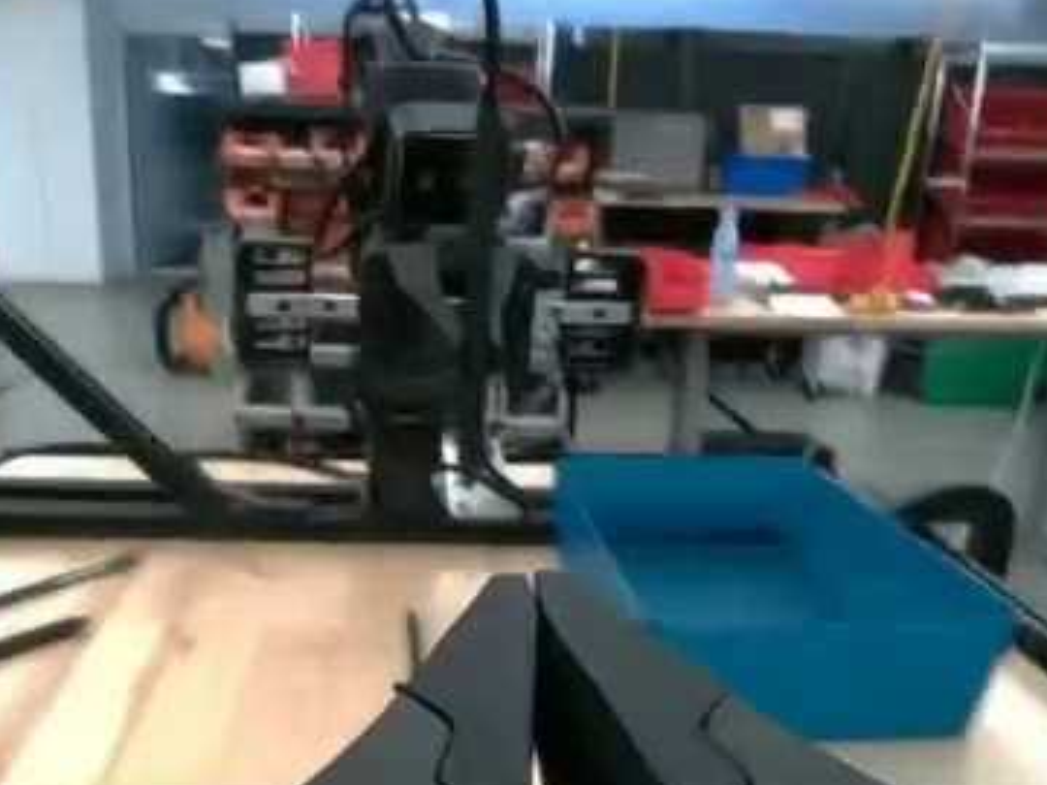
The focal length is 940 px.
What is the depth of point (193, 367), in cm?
397.3
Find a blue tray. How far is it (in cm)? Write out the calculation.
Pixel: (769, 574)
Edge pixels: (607, 457), (969, 715)
Size in the image = sqrt((969 - 607)^2 + (715 - 457)^2) = 445 px
Actual size: about 27.6 cm
Depth = focal length * actual size / size in the image = 940 * 27.6 / 445 = 58.3 cm
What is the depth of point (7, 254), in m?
5.15
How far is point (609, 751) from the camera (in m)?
0.07
